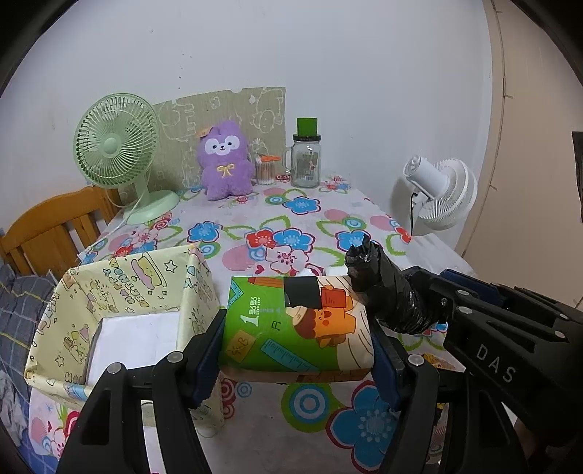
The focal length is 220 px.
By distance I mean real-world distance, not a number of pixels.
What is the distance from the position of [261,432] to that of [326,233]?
1.101ft

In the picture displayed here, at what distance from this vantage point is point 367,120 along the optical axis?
645 mm

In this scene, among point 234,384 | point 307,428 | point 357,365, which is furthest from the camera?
point 234,384

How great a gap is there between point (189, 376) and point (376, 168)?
34.30 inches

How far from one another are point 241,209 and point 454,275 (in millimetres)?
444

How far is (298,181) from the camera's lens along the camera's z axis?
0.58 m

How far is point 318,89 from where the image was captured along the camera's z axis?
0.55 m

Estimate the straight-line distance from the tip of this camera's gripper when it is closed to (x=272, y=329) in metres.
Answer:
0.03

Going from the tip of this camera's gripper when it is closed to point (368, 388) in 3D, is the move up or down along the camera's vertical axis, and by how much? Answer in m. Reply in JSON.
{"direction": "down", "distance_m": 0.100}

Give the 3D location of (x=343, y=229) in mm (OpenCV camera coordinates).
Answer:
(96, -48, 420)

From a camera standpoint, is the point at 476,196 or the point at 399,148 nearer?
the point at 476,196

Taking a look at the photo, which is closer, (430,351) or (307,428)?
(307,428)

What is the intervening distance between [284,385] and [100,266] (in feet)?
0.80

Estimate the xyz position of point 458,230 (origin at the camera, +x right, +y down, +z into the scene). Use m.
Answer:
(0.997, -0.145, 1.085)

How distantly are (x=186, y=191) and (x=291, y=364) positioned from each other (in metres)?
0.65

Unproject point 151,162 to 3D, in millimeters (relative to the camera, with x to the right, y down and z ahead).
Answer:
(-322, -208, 400)

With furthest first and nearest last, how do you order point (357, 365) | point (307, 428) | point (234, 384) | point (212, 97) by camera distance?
point (212, 97), point (234, 384), point (307, 428), point (357, 365)

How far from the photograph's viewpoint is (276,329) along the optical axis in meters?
0.10

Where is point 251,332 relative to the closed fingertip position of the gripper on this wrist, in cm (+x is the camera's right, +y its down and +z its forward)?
(-1.9, 0.1, -3.3)

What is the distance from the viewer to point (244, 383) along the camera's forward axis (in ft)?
0.64

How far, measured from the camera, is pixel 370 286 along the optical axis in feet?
0.35

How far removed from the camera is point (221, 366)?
0.09 meters

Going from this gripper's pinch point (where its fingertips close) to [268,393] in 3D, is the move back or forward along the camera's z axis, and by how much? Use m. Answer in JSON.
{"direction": "forward", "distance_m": 0.058}

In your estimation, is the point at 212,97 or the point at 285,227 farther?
the point at 212,97

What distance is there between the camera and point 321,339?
0.10 meters

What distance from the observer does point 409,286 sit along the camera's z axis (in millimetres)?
112

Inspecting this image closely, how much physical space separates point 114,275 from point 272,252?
239 millimetres
